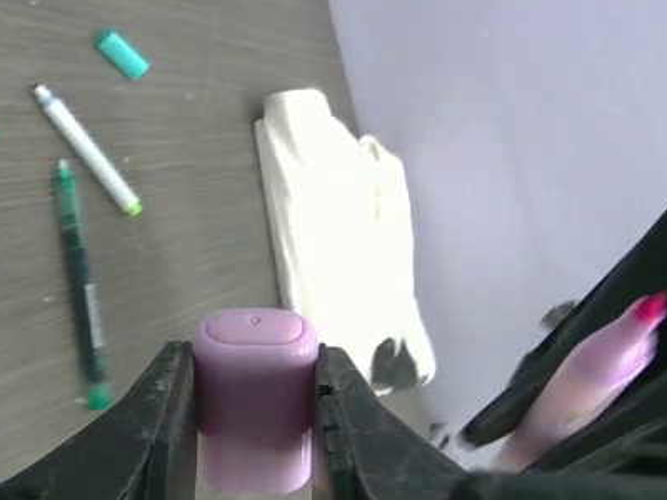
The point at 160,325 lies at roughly 0.38 m from the camera.
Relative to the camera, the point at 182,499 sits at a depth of 0.11 m.
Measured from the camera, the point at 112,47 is 0.39 m away.
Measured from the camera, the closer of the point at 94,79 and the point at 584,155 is the point at 94,79.
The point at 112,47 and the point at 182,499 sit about 0.33 m from each other.
